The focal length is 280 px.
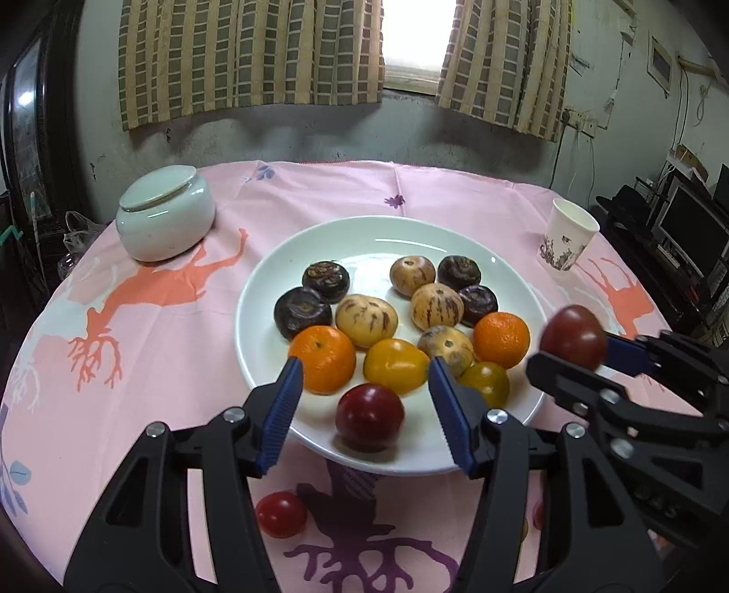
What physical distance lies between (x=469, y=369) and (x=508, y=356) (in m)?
0.036

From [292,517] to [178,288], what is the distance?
9.19 inches

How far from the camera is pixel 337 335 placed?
0.571 ft

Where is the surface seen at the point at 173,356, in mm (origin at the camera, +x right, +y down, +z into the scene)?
(-157, 55, 187)

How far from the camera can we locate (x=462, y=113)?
0.770m

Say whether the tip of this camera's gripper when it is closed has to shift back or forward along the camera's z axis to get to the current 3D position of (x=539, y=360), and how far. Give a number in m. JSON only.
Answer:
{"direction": "back", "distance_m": 0.024}

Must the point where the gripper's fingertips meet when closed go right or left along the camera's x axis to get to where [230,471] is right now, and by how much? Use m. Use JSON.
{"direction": "left", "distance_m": 0.032}

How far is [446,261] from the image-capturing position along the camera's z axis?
0.860 feet

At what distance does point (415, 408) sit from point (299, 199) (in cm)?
29.9

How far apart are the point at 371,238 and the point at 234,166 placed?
0.333 meters

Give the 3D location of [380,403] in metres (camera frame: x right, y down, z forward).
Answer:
(0.008, 0.060, 0.138)

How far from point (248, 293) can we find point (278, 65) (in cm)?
74.2

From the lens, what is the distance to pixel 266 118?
0.756 meters

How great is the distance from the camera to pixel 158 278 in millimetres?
249

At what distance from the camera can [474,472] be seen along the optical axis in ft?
0.201

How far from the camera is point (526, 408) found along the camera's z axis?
15.2 centimetres

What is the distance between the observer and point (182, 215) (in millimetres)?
256

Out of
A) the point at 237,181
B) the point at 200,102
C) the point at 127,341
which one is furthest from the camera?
the point at 200,102

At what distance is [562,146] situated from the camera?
2.629 ft

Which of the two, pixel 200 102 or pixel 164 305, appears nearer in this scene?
pixel 164 305

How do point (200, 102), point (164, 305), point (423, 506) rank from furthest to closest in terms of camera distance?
point (200, 102) > point (164, 305) > point (423, 506)

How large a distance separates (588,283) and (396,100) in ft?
2.548

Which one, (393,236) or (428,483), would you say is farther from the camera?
(393,236)

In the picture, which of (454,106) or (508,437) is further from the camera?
(454,106)

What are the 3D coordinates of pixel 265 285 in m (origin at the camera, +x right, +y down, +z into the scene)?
(-0.083, -0.003, 0.224)

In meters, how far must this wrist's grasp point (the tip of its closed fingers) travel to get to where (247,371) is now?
0.078

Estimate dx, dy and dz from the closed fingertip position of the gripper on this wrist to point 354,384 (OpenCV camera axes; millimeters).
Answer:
(-6, 32, 57)
